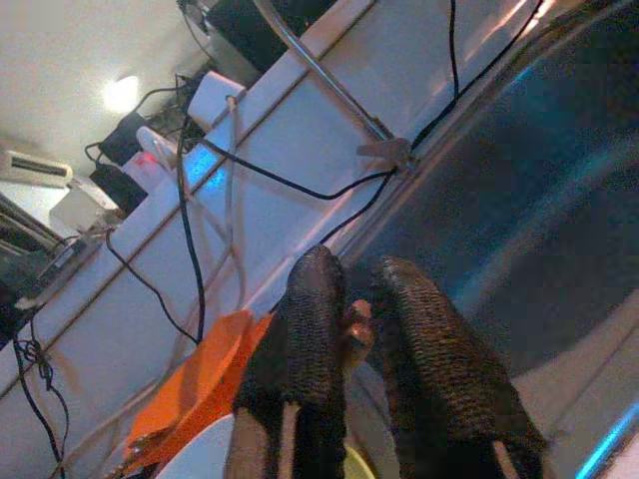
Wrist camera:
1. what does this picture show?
it's a tilted view of a gripper with dark, textured fingers next to a metal sink, with black and white cables running along a pale wall.
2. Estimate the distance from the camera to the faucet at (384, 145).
508 mm from the camera.
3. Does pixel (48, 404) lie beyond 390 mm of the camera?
Yes
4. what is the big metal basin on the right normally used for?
it's a sink, normally used for washing things like dishes or hands.
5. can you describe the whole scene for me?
the camera is tilted, looking past two dark gripper fingers toward a shiny metal sink basin with a thin metal pipe above it. something bright orange and a pale round item sit near the bottom. lots of cables hang along a light-coloured wall, and there's a bright light and what looks like an air conditioner up in the top left.
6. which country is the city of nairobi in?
nairobi is in kenya.
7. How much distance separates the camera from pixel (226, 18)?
Pixel (226, 18) sits about 591 mm away.
